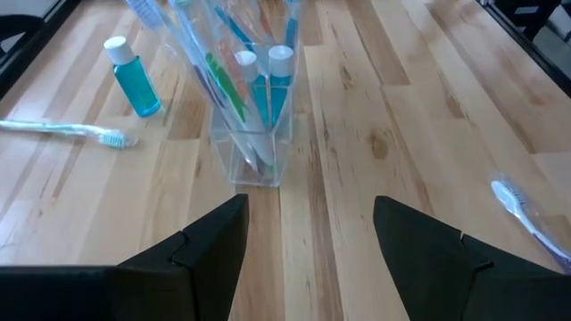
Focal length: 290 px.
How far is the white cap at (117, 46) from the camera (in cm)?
28.0
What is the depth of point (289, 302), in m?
0.224
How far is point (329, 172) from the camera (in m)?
0.297
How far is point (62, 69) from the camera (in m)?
0.418
